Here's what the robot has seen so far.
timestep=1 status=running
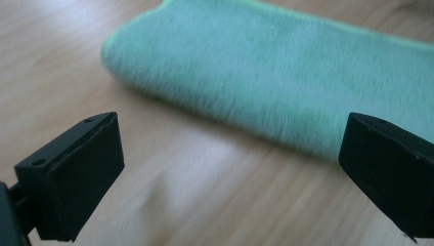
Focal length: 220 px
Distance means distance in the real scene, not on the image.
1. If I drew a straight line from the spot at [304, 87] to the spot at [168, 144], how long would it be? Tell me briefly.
roughly 0.096 m
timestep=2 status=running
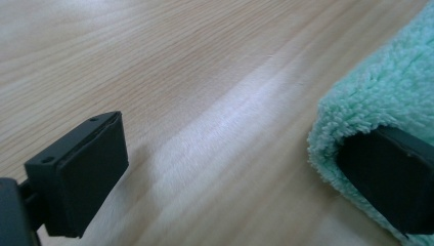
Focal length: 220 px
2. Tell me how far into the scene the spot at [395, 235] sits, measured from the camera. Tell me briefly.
Depth: 0.092 m.
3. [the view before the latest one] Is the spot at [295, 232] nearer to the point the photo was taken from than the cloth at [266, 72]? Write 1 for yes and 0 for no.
1
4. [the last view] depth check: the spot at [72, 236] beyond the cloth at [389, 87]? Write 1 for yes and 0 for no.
0
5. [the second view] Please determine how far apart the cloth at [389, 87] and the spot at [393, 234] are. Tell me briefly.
approx 0.061 m
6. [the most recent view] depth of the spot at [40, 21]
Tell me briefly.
Maybe 0.138 m.
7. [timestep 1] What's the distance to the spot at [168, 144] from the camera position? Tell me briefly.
Looks like 0.140 m.
